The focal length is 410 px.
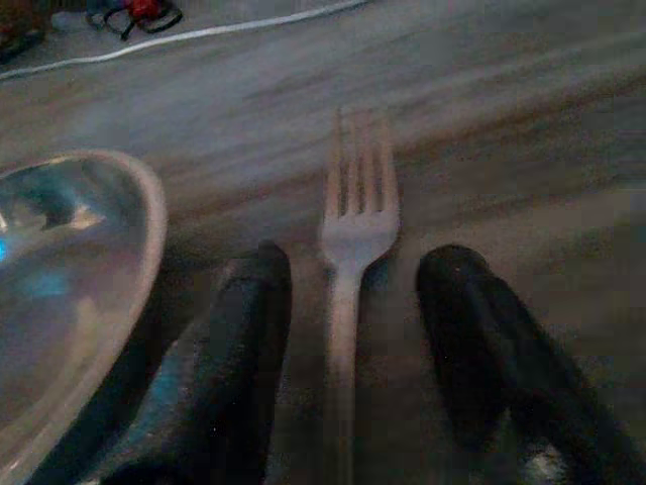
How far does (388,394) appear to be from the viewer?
8.7cm

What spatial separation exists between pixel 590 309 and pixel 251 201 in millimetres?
104

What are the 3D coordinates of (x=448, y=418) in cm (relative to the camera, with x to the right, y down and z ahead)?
(2.5, 3.6, 8.0)

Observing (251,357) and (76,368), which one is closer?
(251,357)

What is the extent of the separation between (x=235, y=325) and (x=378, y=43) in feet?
0.598

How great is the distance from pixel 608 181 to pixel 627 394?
0.062m

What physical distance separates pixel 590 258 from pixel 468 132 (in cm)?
6.2

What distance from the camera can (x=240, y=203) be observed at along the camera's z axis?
145 mm

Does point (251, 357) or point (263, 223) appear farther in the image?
point (263, 223)

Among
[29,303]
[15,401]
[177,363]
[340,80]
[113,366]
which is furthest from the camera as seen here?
[340,80]

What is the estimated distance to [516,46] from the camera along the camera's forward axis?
0.171 meters

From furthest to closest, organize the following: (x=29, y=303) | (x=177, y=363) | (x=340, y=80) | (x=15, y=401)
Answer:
(x=340, y=80)
(x=29, y=303)
(x=15, y=401)
(x=177, y=363)

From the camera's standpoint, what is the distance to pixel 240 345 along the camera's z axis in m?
0.064

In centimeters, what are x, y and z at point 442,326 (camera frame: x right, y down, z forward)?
(2.7, 2.0, 9.1)

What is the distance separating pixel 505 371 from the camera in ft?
0.204

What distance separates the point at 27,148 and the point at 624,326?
0.274 metres

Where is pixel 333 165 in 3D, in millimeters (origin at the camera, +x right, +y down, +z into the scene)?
(4, -26, 147)

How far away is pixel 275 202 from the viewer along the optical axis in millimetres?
141

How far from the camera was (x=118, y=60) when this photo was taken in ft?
0.928

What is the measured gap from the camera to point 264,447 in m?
0.074

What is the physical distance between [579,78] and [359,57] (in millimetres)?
98

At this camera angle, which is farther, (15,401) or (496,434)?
(15,401)

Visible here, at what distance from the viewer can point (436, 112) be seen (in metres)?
0.154
